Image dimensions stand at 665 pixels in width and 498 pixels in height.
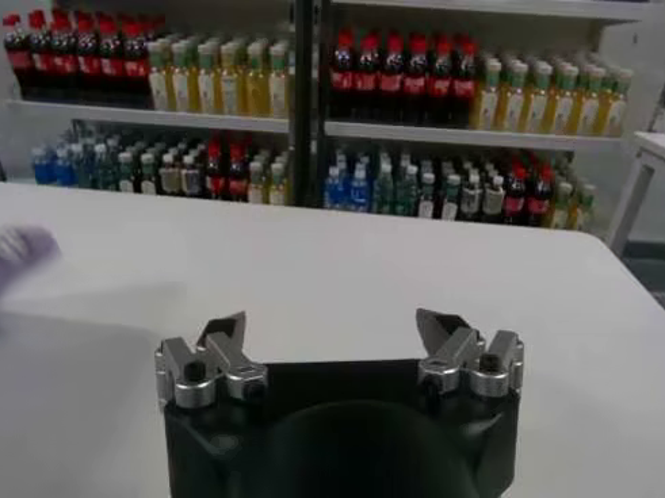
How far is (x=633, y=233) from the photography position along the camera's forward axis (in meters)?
2.102

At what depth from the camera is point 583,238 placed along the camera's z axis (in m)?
0.580

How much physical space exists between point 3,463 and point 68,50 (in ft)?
4.624

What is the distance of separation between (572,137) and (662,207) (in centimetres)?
111.6

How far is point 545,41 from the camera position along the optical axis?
1.518m

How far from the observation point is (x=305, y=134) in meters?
1.289

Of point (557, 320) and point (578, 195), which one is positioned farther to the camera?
point (578, 195)

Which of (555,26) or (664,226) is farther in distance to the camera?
(664,226)

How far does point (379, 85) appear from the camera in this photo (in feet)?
4.325

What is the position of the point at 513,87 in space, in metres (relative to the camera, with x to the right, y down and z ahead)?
(0.523, -0.465, 1.280)

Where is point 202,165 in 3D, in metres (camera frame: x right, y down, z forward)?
(-0.421, -0.269, 1.468)

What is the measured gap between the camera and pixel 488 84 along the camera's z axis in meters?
1.283

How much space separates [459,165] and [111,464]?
1435 millimetres

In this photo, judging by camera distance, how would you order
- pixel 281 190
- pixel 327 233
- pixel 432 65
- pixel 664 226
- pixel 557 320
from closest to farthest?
pixel 557 320 → pixel 327 233 → pixel 432 65 → pixel 281 190 → pixel 664 226

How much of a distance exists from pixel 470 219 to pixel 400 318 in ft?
3.636

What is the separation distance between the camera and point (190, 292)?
0.440m

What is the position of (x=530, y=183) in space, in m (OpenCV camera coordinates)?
(0.622, -0.206, 1.396)

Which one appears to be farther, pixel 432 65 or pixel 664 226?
pixel 664 226

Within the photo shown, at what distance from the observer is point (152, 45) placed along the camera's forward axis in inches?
52.11

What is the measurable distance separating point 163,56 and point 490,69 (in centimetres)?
95.5

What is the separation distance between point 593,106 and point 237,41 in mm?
1072

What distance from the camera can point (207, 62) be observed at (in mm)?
1331

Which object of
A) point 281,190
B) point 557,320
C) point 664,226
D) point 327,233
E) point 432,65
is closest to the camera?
point 557,320
